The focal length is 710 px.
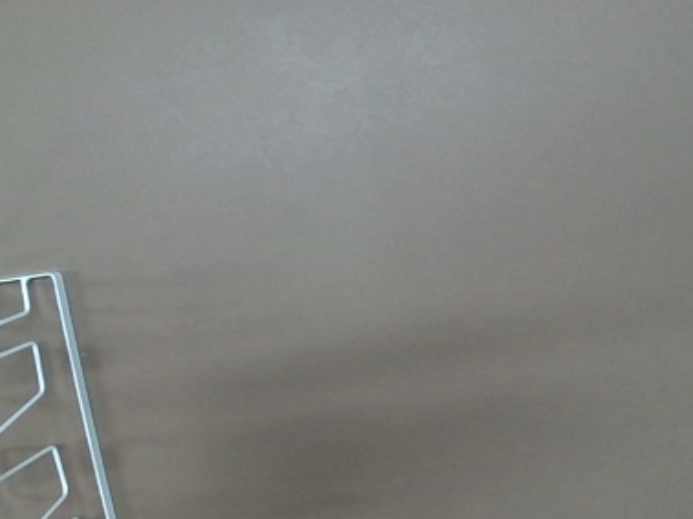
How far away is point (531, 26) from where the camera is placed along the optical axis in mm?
532

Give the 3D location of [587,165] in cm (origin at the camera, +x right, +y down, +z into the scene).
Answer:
(18.3, -7.1, 54.2)

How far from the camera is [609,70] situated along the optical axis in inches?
21.03

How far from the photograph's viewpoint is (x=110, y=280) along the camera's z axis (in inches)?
21.87

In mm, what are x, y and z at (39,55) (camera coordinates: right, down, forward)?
(-235, -156, 538)

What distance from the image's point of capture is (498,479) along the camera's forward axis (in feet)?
1.863

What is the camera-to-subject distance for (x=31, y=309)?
55.7 centimetres

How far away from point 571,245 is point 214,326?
284 millimetres

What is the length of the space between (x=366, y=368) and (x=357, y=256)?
0.089 meters

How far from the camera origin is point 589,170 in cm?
54.2

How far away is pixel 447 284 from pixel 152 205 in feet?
0.776

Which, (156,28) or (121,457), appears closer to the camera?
(156,28)

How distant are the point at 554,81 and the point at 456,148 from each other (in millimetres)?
88

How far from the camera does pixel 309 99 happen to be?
539 millimetres

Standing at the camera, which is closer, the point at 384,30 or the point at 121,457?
the point at 384,30

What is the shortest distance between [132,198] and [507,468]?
366 millimetres

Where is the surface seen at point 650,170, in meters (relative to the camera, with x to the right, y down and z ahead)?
(0.230, -0.067, 0.542)

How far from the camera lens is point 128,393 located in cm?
56.4

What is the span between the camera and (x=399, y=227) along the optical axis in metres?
0.548

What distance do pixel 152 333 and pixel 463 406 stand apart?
0.254m
